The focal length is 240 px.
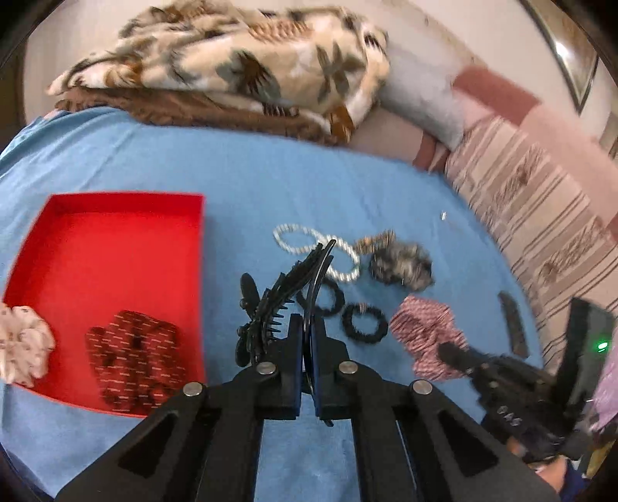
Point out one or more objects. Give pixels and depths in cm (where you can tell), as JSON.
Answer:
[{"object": "blue sheet", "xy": [232, 162], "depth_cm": 37.1}, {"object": "white scrunchie", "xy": [21, 340]}, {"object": "grey scrunchie", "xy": [402, 265], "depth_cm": 26.6}, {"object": "red dotted scrunchie", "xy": [133, 359], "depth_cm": 12.5}, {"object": "red tray", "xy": [116, 201], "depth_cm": 21.5}, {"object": "folded leaf-print blanket", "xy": [232, 73], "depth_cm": 34.7}]

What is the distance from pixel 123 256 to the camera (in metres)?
0.200

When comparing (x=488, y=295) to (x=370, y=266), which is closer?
(x=370, y=266)

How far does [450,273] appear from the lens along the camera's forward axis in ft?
1.252

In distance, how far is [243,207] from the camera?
1.027 feet

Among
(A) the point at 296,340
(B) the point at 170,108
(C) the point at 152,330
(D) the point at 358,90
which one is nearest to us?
(A) the point at 296,340

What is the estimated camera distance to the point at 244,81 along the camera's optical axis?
364 millimetres

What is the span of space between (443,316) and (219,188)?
32.7 cm

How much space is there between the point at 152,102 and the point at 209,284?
1.544 ft

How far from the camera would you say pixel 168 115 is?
390 millimetres

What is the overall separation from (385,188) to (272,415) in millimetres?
517

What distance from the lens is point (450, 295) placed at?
34.2cm

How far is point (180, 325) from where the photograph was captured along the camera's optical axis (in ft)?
0.611

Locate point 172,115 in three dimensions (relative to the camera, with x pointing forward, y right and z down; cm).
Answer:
(39.4, -29.9, -31.8)

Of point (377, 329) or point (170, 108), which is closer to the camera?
point (377, 329)

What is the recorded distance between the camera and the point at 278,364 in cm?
8.1

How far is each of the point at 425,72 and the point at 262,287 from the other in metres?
0.820

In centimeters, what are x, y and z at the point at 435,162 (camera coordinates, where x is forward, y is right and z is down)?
(70.8, 45.6, -34.4)
